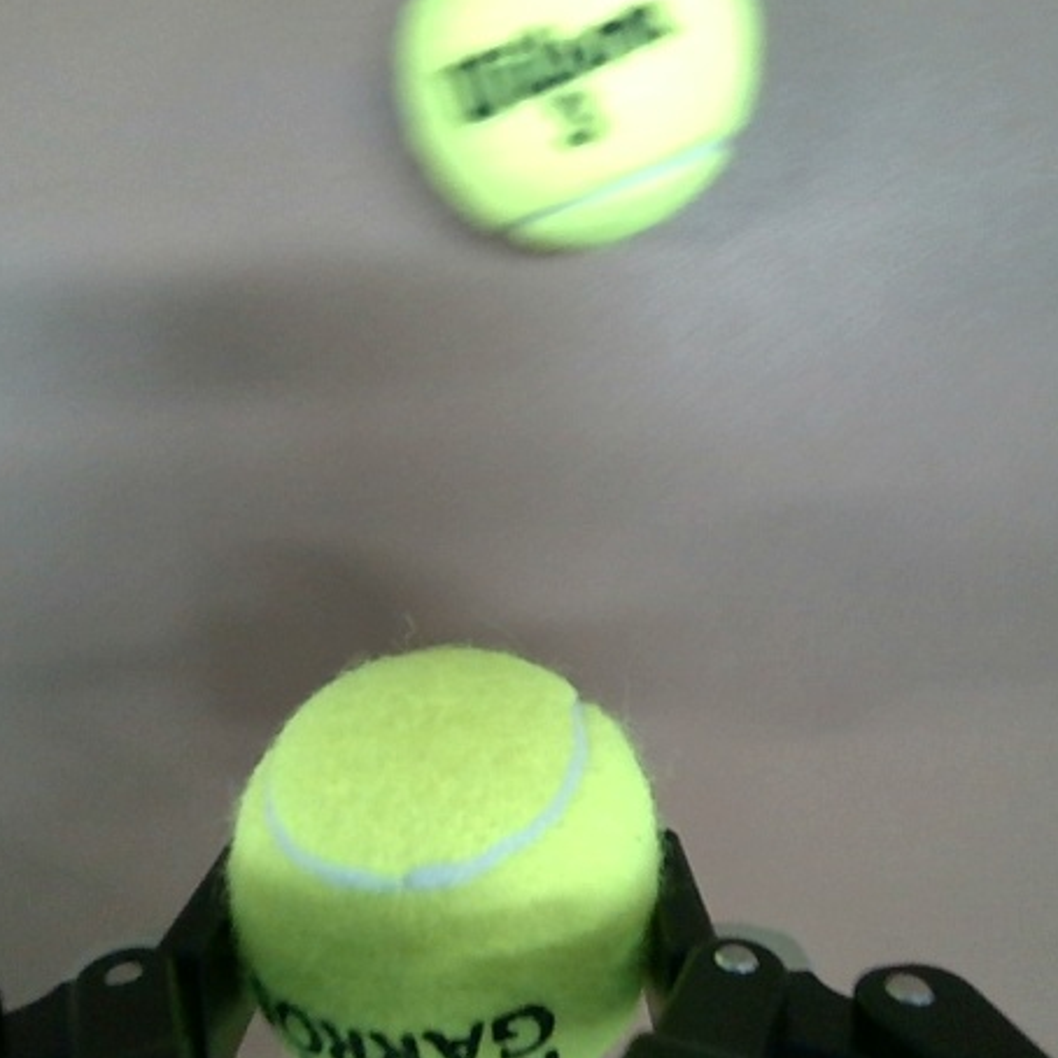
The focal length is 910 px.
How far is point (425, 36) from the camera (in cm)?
16.7
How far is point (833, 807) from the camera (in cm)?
26.5
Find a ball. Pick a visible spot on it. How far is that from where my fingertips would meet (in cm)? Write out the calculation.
Where the fingertips would meet: at (454, 870), depth ≈ 16.4 cm
Ball: at (443, 851), depth ≈ 11.8 cm
Forward = object depth − fingertip depth = 11.8 − 16.4 = -4.6 cm
Right of the fingertips ≈ 0.2 cm
Down from the fingertips ≈ -1.9 cm
Distance = √(forward² + right² + down²) = √((-4.6)² + 0.2² + (-1.9)²) = 5.0 cm
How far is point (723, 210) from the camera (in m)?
0.222
